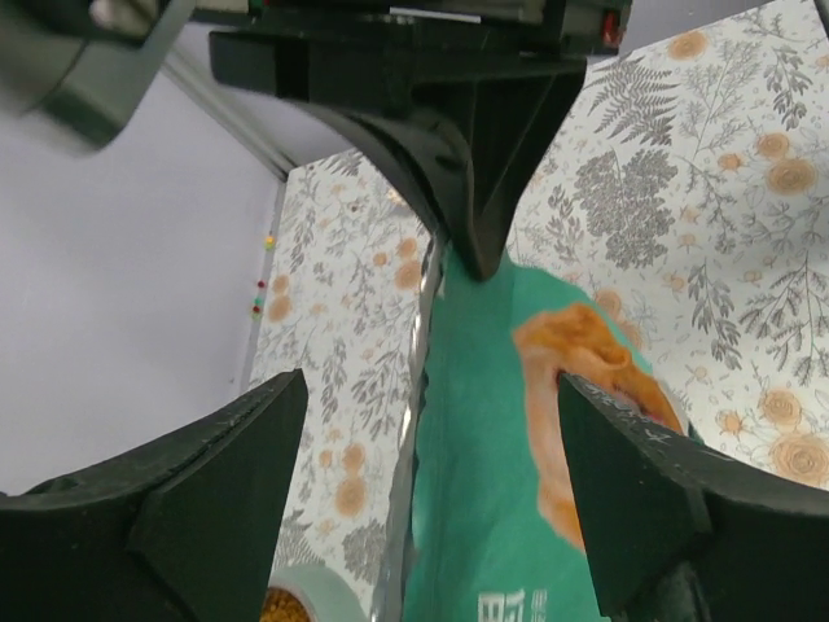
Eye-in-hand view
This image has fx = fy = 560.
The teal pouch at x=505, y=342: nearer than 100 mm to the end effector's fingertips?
yes
